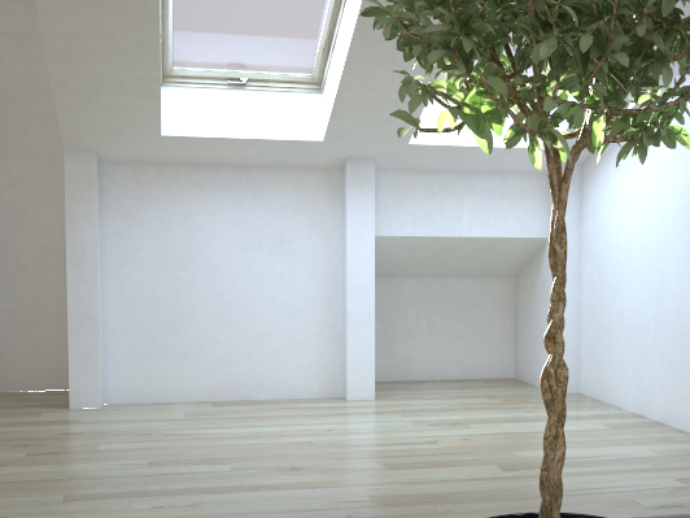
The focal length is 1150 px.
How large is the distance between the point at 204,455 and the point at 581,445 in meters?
2.06

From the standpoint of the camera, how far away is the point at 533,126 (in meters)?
2.13

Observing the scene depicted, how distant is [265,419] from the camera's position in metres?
7.42

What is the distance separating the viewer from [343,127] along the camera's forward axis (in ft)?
25.6

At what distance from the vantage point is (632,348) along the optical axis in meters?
7.56

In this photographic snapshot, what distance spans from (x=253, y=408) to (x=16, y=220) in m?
2.39

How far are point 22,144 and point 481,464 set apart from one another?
468 cm

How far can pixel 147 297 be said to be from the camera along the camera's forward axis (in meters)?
8.22

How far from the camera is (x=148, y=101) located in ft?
24.3

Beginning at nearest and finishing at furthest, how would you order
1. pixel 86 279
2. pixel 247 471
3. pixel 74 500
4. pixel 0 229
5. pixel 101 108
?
pixel 74 500, pixel 247 471, pixel 101 108, pixel 86 279, pixel 0 229

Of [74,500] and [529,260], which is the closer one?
[74,500]

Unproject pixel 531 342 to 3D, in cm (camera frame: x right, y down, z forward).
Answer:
(148, 66, 907)

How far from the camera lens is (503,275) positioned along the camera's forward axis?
9.43 meters

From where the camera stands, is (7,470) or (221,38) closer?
(7,470)

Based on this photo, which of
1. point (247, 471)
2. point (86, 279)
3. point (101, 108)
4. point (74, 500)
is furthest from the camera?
point (86, 279)

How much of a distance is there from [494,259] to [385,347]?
45.2 inches

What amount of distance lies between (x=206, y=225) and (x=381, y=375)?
201 centimetres

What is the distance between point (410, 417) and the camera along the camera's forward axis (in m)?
7.45

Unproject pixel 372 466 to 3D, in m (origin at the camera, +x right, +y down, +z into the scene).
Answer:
(0.14, 1.06, 5.85)

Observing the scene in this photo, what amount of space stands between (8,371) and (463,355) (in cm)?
346

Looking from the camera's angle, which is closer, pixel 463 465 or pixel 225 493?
pixel 225 493

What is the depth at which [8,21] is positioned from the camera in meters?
8.88

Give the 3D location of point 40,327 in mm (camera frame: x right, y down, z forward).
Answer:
(-2223, 522, 8947)
